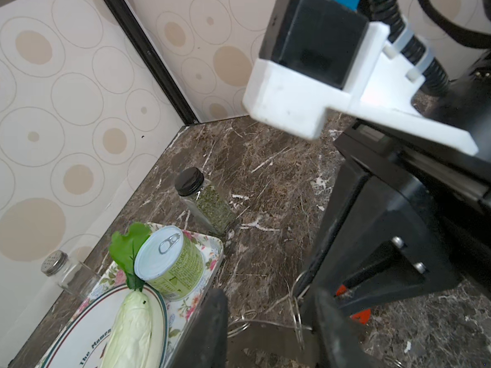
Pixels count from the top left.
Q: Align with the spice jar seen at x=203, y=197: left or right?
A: Left
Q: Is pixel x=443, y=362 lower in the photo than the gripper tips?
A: Yes
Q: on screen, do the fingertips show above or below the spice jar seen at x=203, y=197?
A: Below
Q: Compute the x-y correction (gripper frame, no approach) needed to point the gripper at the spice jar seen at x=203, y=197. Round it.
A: 9 cm to the left, 16 cm down
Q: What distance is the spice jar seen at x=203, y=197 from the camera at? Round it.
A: 41 cm
